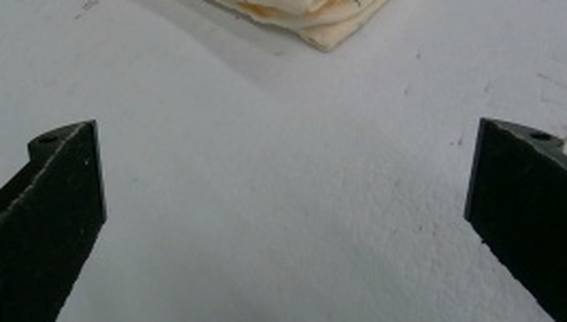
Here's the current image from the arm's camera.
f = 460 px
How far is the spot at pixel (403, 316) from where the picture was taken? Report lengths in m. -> roughly 0.138 metres
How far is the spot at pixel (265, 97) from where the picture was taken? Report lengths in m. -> roughly 0.185 metres
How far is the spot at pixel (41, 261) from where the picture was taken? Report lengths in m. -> roughly 0.073 metres
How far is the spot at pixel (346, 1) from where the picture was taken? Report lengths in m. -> roughly 0.190 metres
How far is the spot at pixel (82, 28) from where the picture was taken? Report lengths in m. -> roughly 0.217 metres
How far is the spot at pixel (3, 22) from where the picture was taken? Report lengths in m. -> roughly 0.227 metres
